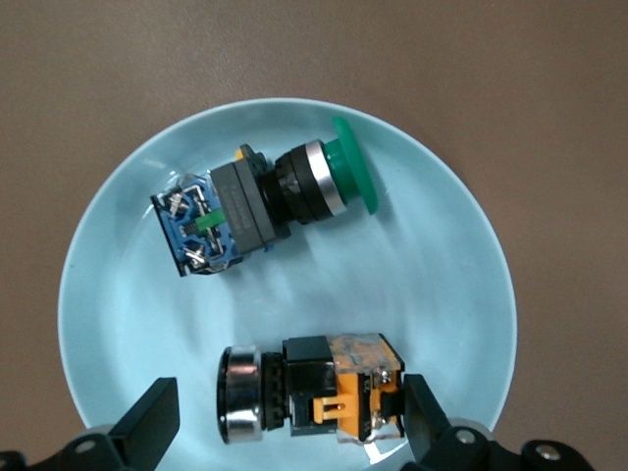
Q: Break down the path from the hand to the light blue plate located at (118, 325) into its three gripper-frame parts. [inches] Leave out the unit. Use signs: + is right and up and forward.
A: [-3.2, 0.9, 0.4]
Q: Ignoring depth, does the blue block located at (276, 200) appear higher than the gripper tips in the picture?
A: yes
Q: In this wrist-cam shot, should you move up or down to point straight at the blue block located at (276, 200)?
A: up
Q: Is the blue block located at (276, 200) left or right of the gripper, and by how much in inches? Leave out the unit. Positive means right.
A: -0.2
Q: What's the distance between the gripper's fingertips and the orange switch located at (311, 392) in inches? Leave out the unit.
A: 1.4
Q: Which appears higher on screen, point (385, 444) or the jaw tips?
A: the jaw tips
